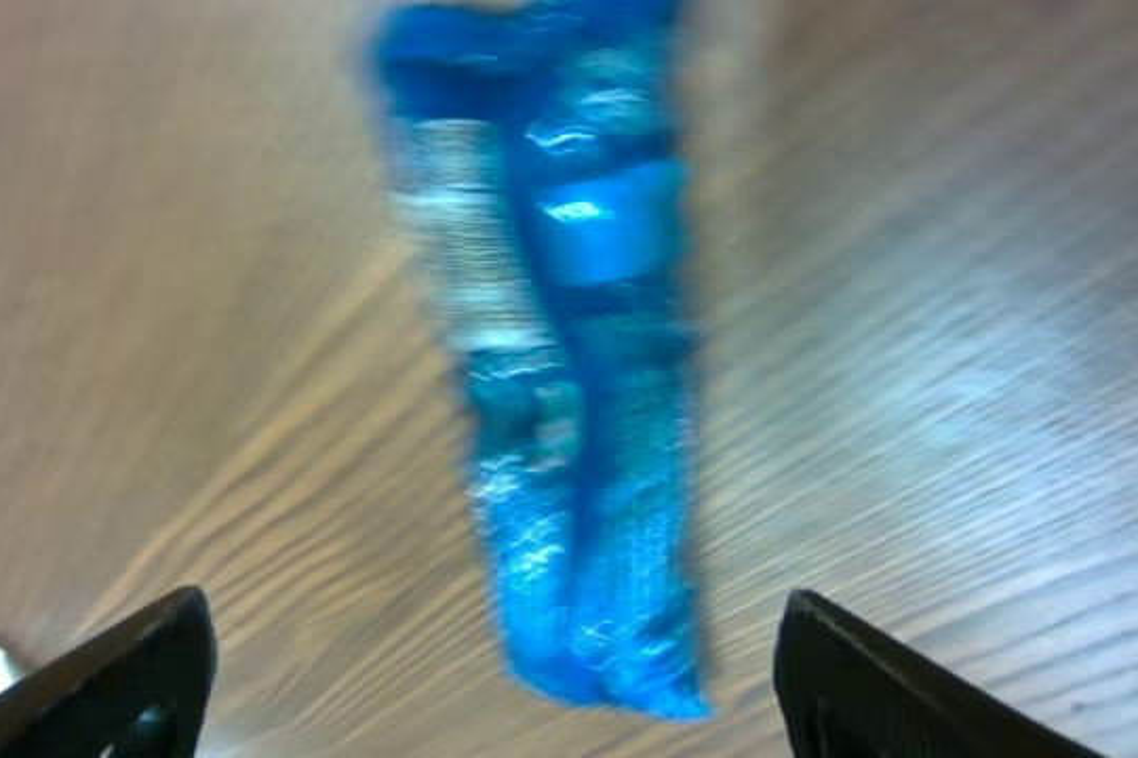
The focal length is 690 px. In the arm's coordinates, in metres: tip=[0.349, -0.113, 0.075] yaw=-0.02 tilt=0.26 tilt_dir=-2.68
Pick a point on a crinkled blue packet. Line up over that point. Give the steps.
Crinkled blue packet: pixel (536, 171)
Going straight down, the gripper lands at: (569, 356)
Offset right in the picture ~ -0.010 m
Offset up in the picture ~ 0.043 m
Picture right, in the arm's axes = (cos(yaw), sin(yaw)) = (cos(-0.02), sin(-0.02)) = (1.000, -0.020)
Picture up, in the arm's axes = (-sin(yaw), cos(yaw)) = (0.020, 1.000)
Move = offset right * picture right + offset up * picture up = -0.010 * (1.000, -0.020) + 0.043 * (0.020, 1.000) = (-0.009, 0.043) m
Target = tip + move = (0.349, -0.113) + (-0.009, 0.043) = (0.340, -0.070) m
Distance to move = sqrt((-0.009)**2 + 0.043**2) = 0.044 m
Already lined up (within 0.02 m)? 0.044 >= 0.02, so no
